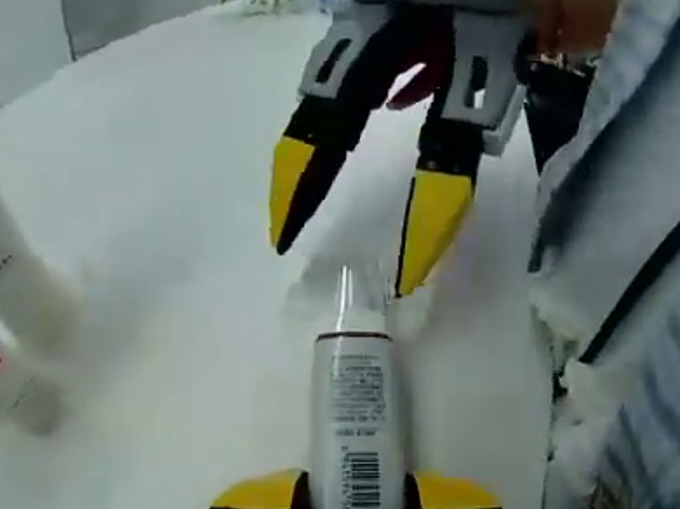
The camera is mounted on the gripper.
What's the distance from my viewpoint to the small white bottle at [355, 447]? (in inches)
4 in

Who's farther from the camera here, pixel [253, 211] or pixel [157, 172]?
Pixel [157, 172]

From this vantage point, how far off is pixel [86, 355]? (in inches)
6 in

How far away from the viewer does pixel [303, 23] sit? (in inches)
28 in

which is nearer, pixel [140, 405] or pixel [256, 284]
Pixel [140, 405]

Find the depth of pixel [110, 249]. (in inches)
8 in

